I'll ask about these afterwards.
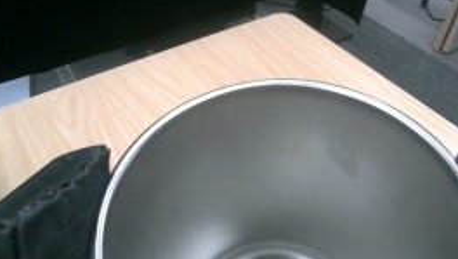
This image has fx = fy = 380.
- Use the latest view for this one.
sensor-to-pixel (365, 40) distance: 165.5 centimeters
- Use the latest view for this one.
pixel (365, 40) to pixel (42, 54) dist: 132.6 centimeters
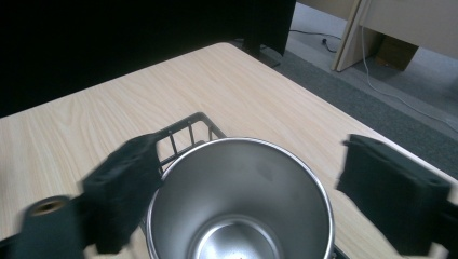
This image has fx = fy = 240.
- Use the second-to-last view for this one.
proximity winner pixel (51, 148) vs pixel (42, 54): pixel (51, 148)
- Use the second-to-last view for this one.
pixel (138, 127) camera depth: 42.0 centimeters
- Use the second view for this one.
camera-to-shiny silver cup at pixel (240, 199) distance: 16.8 centimeters
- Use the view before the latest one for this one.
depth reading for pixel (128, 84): 47.3 centimeters
